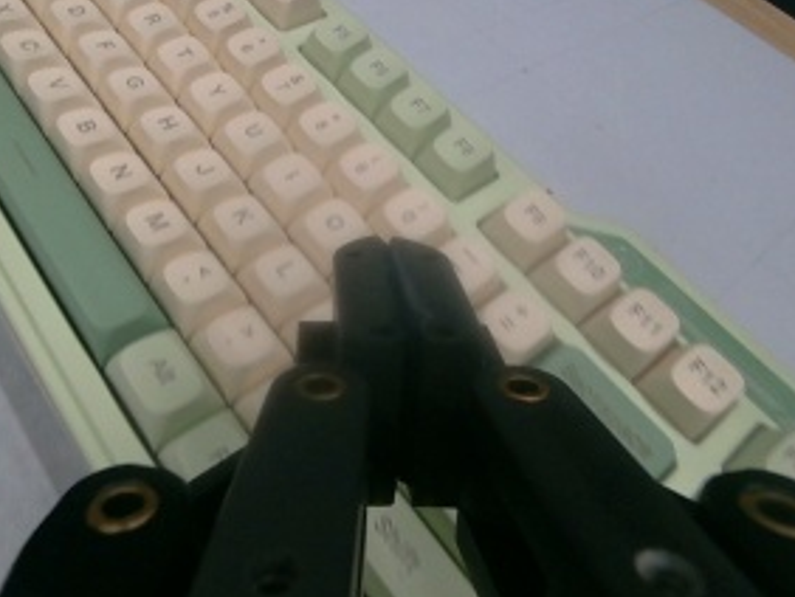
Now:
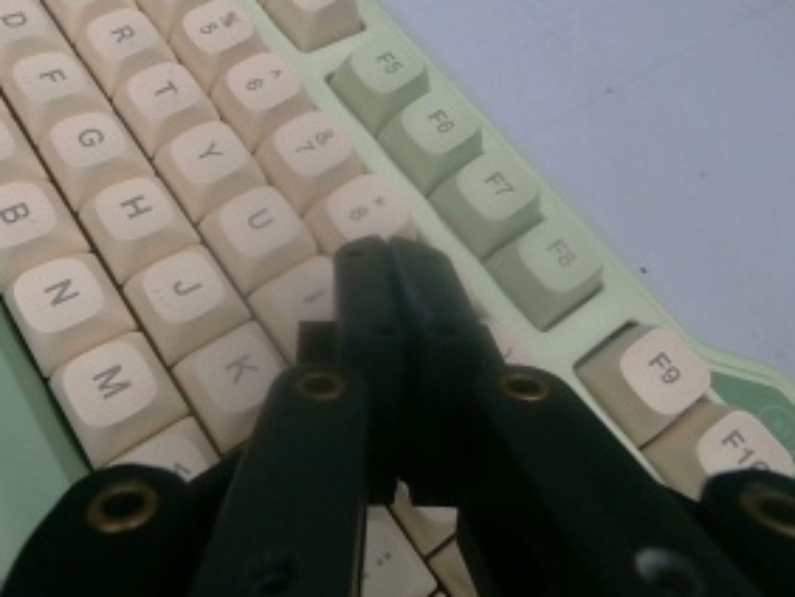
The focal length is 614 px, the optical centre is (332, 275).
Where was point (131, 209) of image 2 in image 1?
[164, 124]
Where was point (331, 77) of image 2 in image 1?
[302, 47]
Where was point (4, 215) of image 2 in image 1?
[79, 127]
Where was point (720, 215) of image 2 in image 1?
[613, 156]
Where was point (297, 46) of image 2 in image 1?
[277, 27]
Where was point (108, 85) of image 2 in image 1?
[144, 53]
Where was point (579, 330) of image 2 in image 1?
[480, 202]
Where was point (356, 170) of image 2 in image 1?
[320, 100]
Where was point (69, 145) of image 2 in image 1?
[120, 85]
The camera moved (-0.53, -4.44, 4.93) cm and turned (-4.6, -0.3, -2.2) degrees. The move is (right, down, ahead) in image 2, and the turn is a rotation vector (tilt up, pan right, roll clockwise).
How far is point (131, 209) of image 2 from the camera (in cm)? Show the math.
In image 1: (164, 124)
Lens distortion: small
Corrected for the turn = (164, 124) rotated by (4.6, 0.3, 2.2) degrees = (170, 64)
Disparity in y = 64 - 209 = -145 px
Pixels from centre = 64 - 275 = -211 px
Depth = (focal length * move down - pixels from centre * move ahead) / disparity = (614 * (-4.44) - (-211) * 4.93) / (-145) = (-2726.16 - (-1040.23)) / (-145) = -1685.93 / (-145) = 11.6 cm
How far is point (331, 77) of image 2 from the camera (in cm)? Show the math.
In image 1: (302, 47)
Lens distortion: small
Corrected for the turn = (302, 47) rotated by (4.6, 0.3, 2.2) degrees = (314, -12)
Disparity in y = -12 - 77 = -89 px
Pixels from centre = -12 - 275 = -287 px
Depth = (focal length * move down - pixels from centre * move ahead) / disparity = (614 * (-4.44) - (-287) * 4.93) / (-89) = (-2726.16 - (-1414.91)) / (-89) = -1311.25 / (-89) = 14.7 cm
